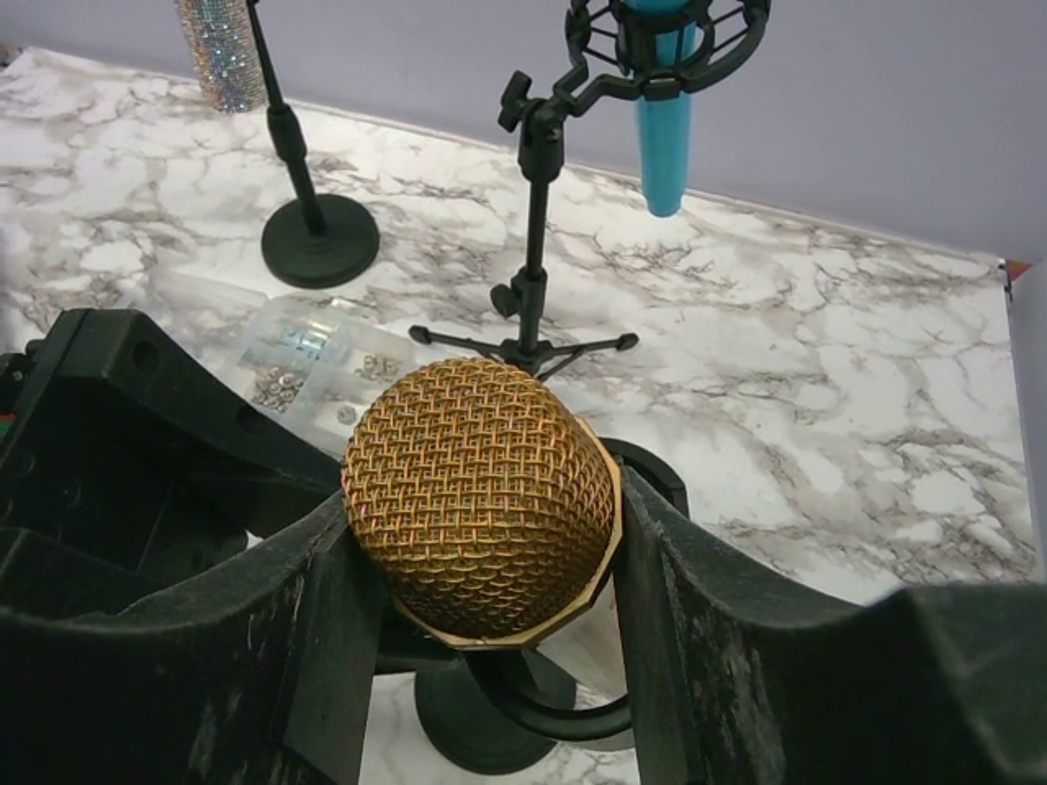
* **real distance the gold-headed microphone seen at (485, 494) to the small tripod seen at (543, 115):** 0.248 meters
